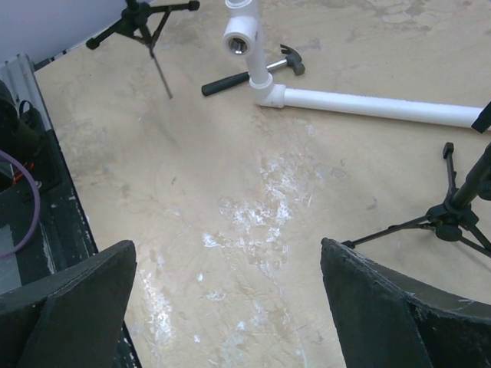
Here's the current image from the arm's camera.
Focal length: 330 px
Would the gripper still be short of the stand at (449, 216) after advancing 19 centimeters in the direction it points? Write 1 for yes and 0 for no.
0
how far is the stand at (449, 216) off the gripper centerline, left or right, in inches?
right 8.4 inches
